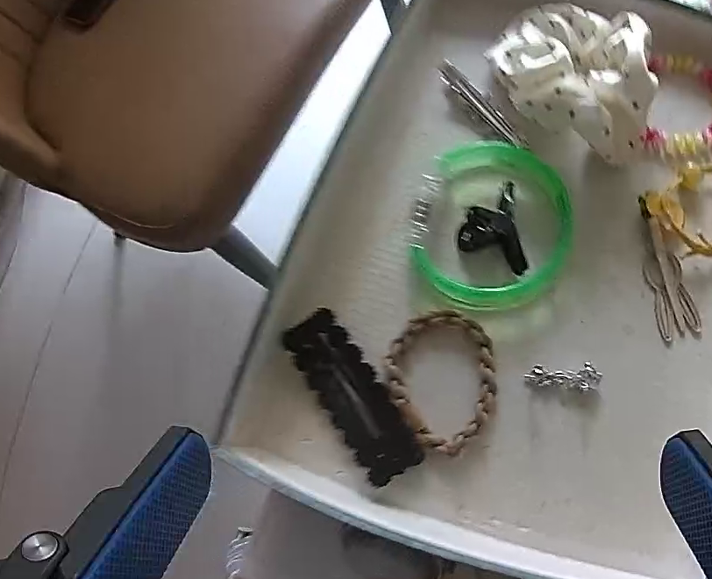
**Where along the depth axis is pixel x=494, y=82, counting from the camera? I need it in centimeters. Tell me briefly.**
Relative to the camera, pixel x=494, y=82 sits at a depth of 26.8 cm.

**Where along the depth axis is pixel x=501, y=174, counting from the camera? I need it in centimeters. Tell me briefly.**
Relative to the camera, pixel x=501, y=174 sits at a depth of 24.9 cm.

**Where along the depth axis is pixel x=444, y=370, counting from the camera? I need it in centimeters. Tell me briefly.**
Relative to the camera, pixel x=444, y=370 sits at a depth of 23.4 cm.

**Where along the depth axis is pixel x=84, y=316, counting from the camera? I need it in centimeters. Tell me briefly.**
Relative to the camera, pixel x=84, y=316 sits at a depth of 97.1 cm.

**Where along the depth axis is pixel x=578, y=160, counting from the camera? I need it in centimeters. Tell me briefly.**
Relative to the camera, pixel x=578, y=160 sits at a depth of 24.6 cm.

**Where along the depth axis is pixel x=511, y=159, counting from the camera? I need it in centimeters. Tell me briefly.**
Relative to the camera, pixel x=511, y=159 sits at a depth of 24.1 cm.

